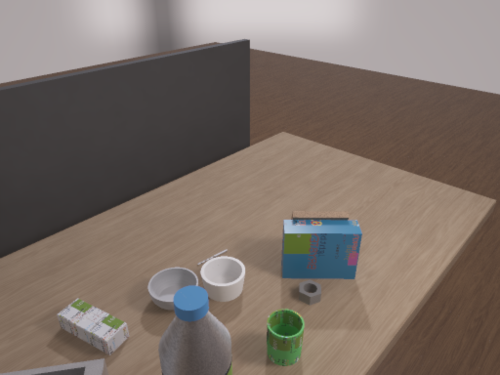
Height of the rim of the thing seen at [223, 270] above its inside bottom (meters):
0.03
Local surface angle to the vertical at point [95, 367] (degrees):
90
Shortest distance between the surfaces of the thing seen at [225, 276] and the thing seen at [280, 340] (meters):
0.09
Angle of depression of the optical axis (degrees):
30
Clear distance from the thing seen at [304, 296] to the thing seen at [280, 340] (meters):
0.07
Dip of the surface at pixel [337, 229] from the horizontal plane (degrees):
2
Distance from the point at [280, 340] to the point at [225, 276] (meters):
0.18
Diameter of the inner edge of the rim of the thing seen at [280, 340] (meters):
0.04
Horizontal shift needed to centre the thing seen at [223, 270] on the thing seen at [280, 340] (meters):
0.14
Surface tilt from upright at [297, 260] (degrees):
0
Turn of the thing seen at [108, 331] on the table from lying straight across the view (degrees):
29
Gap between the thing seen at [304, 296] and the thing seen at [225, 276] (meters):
0.08
